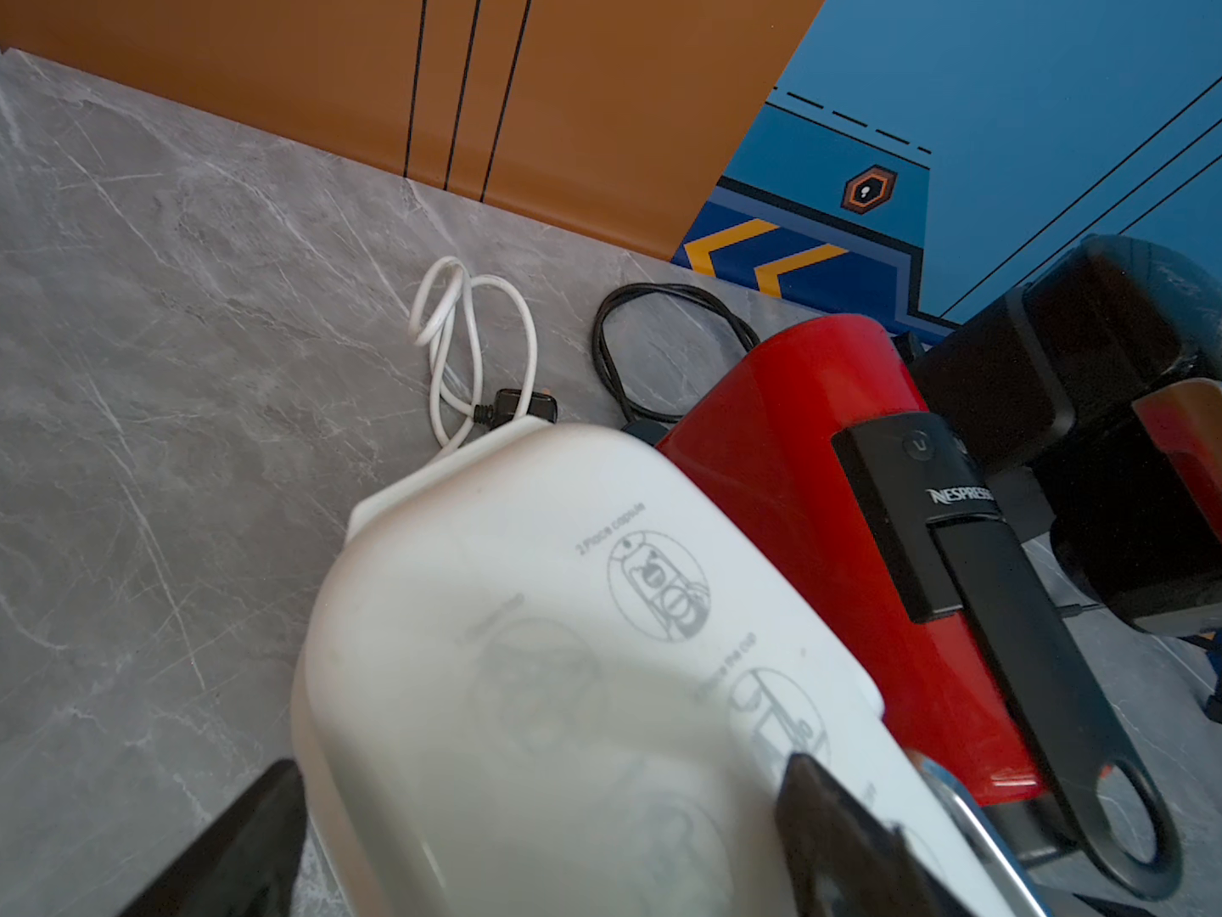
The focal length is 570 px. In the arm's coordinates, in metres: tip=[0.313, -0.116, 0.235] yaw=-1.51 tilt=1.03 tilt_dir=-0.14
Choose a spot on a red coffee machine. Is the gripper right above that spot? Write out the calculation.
Red coffee machine: at (814, 447)
Where the gripper would land: (545, 787)
Error right in the picture: about 0.137 m
Error up in the picture: about 0.123 m
Picture right, in the arm's axes = (cos(yaw), sin(yaw)) = (cos(-1.51), sin(-1.51)) = (0.061, -0.998)
Picture up, in the arm's axes = (-sin(yaw), cos(yaw)) = (0.998, 0.061)
Move = error right * picture right + error up * picture up = 0.137 * (0.061, -0.998) + 0.123 * (0.998, 0.061) = (0.131, -0.129) m
New position = tip + move = (0.313, -0.116) + (0.131, -0.129) = (0.444, -0.245) m
Length of the move = sqrt(0.131^2 + (-0.129)^2) = 0.184 m
Lined up (within 0.02 m)? 0.184 >= 0.02, so no
